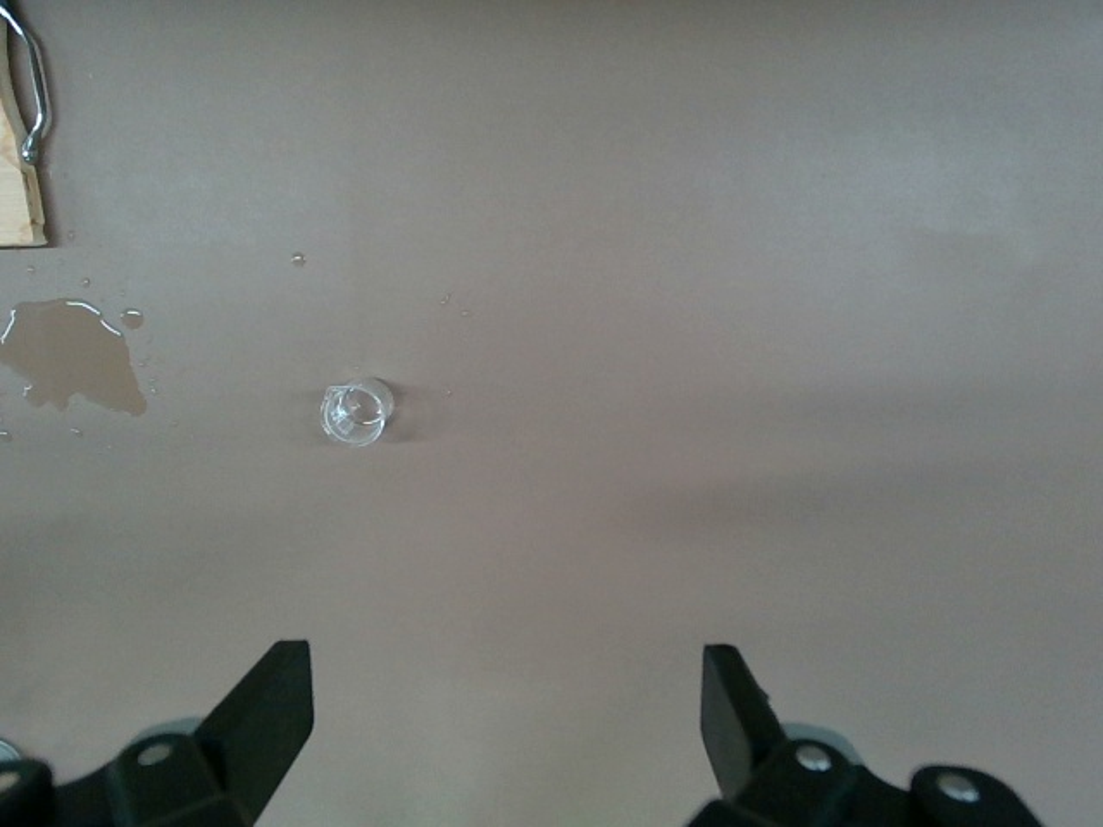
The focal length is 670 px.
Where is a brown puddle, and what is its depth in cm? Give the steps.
Location: (59, 343)
Edge pixels: (73, 300), (73, 393)
Span in pixels = 393 - 300 = 93 px
True span: about 7.8 cm
Distance = focal length * true span / span in pixels = 670 * 7.8 / 93 = 56.2 cm
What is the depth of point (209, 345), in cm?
55.5
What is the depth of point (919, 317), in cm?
57.3
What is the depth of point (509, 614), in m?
0.617
